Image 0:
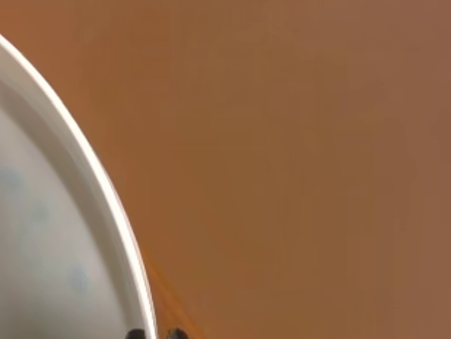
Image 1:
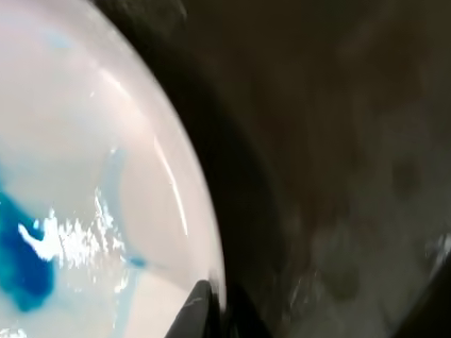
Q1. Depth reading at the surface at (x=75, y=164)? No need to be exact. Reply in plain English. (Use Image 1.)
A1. The depth is 0.10 meters.

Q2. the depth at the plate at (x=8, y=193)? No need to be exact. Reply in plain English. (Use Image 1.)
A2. 0.10 meters or so.

